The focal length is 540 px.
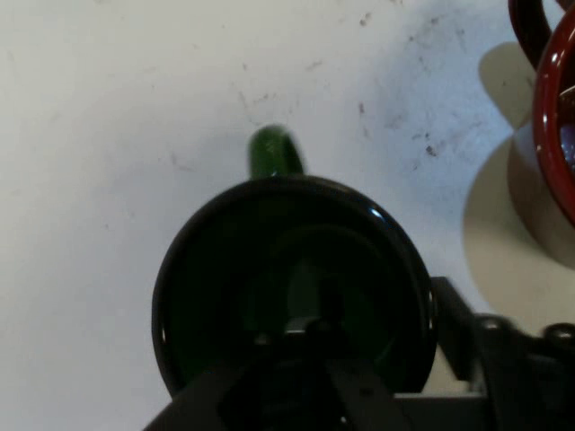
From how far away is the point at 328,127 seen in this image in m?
0.253

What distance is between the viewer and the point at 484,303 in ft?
0.752

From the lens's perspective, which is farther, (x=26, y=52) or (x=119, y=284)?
(x=26, y=52)

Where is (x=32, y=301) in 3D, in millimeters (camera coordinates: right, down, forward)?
(-131, 44, 282)

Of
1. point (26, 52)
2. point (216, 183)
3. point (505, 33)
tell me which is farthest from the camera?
point (26, 52)

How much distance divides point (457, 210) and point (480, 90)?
0.175ft

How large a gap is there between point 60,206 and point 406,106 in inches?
7.11

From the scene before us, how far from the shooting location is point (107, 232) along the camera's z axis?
27.5cm

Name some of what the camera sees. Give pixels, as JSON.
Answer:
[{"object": "green mug", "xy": [269, 260]}]

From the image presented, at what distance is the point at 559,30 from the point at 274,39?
5.68 inches

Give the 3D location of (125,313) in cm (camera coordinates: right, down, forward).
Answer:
(-8.0, 4.9, 26.9)

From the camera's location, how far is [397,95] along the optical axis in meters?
0.247

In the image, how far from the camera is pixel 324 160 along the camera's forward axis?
25.2cm

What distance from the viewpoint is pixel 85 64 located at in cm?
28.9

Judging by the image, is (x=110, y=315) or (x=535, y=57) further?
(x=110, y=315)

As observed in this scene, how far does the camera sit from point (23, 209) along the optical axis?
11.35 inches

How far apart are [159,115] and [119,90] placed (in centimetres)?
2.7

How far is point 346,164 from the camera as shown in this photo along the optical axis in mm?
249
